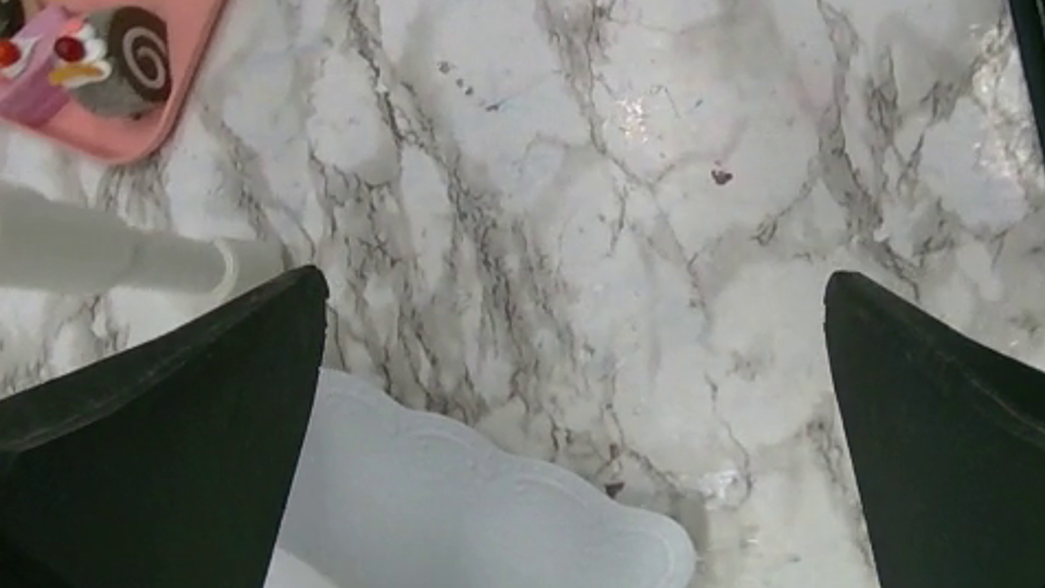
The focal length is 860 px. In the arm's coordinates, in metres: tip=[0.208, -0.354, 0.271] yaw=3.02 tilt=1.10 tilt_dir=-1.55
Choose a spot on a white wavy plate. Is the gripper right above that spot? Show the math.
White wavy plate: at (545, 580)
Going straight down, the gripper lands at: (751, 337)
Gap right in the picture ~ -0.094 m
Gap up in the picture ~ -0.107 m
Picture right, in the arm's axes = (cos(yaw), sin(yaw)) = (cos(3.02), sin(3.02)) = (-0.993, 0.121)
Picture up, in the arm's axes = (-sin(yaw), cos(yaw)) = (-0.121, -0.993)
Move = gap right * picture right + gap up * picture up = -0.094 * (-0.993, 0.121) + (-0.107) * (-0.121, -0.993) = (0.106, 0.095) m
Target = tip + move = (0.208, -0.354) + (0.106, 0.095) = (0.314, -0.259) m
Length of the move = sqrt(0.106**2 + 0.095**2) = 0.142 m
Lined up (within 0.02 m)? 0.142 >= 0.02, so no
